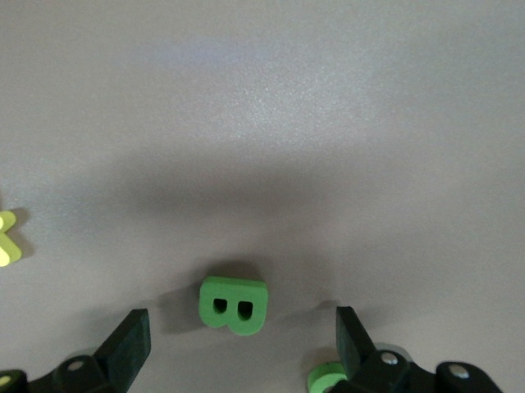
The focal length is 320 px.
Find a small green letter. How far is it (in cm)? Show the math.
Location: (232, 302)
Opposite edges: (199, 302), (265, 309)
Size in pixels = √((265 - 199)² + (309 - 302)²) = 66 px
True size ≈ 3.0 cm
Depth = focal length · true size / size in pixels = 320 · 3.0 / 66 = 14.5 cm
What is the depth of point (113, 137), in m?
0.140
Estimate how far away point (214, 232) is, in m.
0.147
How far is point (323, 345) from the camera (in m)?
0.156
